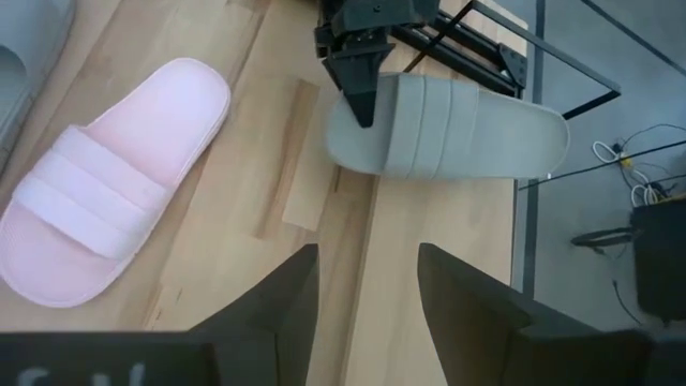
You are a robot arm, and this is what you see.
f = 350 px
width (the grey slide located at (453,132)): 9.3 cm
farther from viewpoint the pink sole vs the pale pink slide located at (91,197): the pink sole
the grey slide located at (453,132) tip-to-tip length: 25.2 cm
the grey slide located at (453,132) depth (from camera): 32.3 cm
